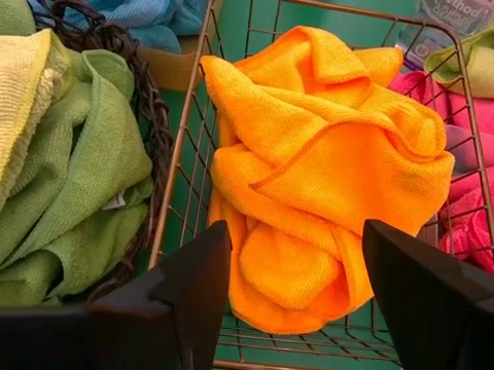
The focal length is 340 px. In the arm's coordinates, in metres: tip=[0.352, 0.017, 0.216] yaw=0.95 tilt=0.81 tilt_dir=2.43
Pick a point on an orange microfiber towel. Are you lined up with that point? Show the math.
Orange microfiber towel: pixel (333, 159)
Spot straight below the gripper: (255, 299)
Error right in the picture ≈ 0.044 m
Error up in the picture ≈ 0.078 m
Picture right, in the arm's axes = (cos(yaw), sin(yaw)) = (cos(0.95), sin(0.95)) = (0.582, 0.813)
Picture up, in the arm's axes = (-sin(yaw), cos(yaw)) = (-0.813, 0.582)
Move = error right · picture right + error up · picture up = 0.044 · (0.582, 0.813) + 0.078 · (-0.813, 0.582) = (-0.038, 0.081) m
New position = tip + move = (0.352, 0.017) + (-0.038, 0.081) = (0.314, 0.098) m
Length of the move = √((-0.038)² + 0.081²) = 0.089 m
Lined up (within 0.02 m)? 0.089 ≥ 0.02, so no
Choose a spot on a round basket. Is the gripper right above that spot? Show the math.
Round basket: pixel (105, 36)
Spot straight below the gripper: (255, 299)
Error right in the picture ≈ -0.132 m
Error up in the picture ≈ 0.198 m
Picture right, in the arm's axes = (cos(yaw), sin(yaw)) = (cos(0.95), sin(0.95)) = (0.582, 0.813)
Picture up, in the arm's axes = (-sin(yaw), cos(yaw)) = (-0.813, 0.582)
Move = error right · picture right + error up · picture up = -0.132 · (0.582, 0.813) + 0.198 · (-0.813, 0.582) = (-0.238, 0.008) m
New position = tip + move = (0.352, 0.017) + (-0.238, 0.008) = (0.114, 0.025) m
Length of the move = √((-0.238)² + 0.008²) = 0.238 m
Lined up (within 0.02 m)? 0.238 ≥ 0.02, so no
